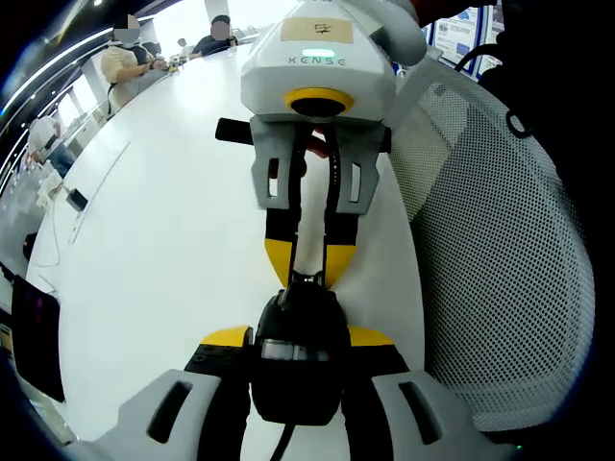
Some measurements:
Input: Depth estimate for the tape measure located at (x=296, y=376), please. A rough figure will do. Tell me briefly.
Output: Looks like 70 millimetres.
Input: please estimate depth for pixel (x=390, y=327)
A rough figure will do. Tell me briefly.
Output: About 156 millimetres from the camera.
Input: Next, the distance between the tape measure located at (x=296, y=376) and pixel (x=389, y=394). A rough figure will do. Tell me briefly.
Output: 40 millimetres or so.
Input: Range to pixel (x=417, y=343)? A rough figure will do. Tell me briefly.
Output: It's roughly 146 millimetres from the lens.
